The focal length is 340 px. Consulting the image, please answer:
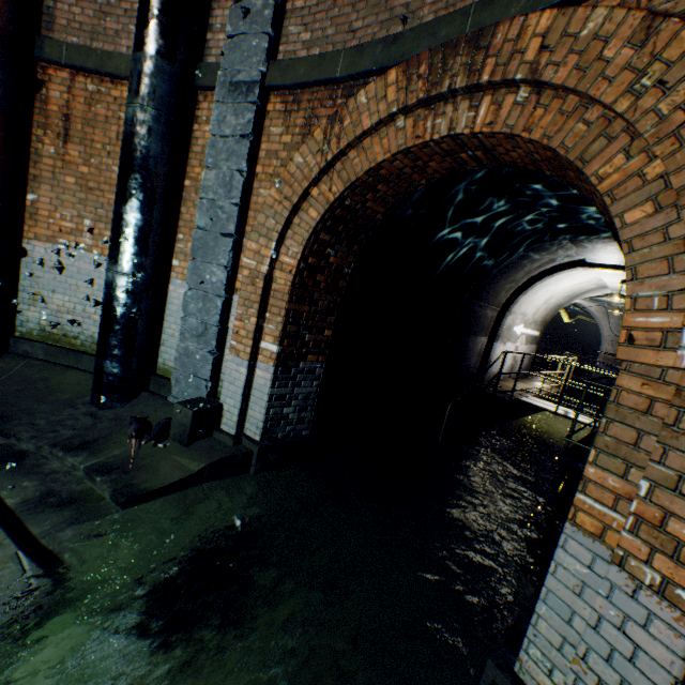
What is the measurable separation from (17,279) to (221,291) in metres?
3.52

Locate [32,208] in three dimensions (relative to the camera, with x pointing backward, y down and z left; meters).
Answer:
(-5.09, -1.99, 4.60)

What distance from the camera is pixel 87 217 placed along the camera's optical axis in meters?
5.08

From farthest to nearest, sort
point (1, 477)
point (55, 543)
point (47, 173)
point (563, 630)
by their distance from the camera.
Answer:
point (47, 173)
point (1, 477)
point (55, 543)
point (563, 630)

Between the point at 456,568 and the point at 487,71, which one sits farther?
the point at 456,568

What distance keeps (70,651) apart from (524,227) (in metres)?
8.18

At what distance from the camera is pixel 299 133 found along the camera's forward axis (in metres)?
4.01

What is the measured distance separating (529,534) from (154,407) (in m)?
5.51

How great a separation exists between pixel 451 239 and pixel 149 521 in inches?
245

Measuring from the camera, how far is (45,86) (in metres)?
4.84

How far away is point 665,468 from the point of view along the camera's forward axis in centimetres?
160

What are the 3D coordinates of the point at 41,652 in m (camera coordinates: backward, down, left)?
(-2.28, 2.06, 2.01)

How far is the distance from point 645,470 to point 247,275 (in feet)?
13.2

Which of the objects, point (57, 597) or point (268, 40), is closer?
point (57, 597)

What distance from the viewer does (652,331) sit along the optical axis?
180 cm

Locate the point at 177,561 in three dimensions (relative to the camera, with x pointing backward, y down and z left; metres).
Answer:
(-3.11, 1.99, 1.50)

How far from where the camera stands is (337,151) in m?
3.58

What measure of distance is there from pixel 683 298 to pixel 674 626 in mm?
1505

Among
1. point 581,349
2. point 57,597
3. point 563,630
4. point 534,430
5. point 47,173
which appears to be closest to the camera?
point 563,630

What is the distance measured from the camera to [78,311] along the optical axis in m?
5.29

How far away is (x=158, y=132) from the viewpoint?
13.8ft

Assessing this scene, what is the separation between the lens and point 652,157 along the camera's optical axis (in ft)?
6.15

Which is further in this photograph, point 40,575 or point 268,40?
point 268,40
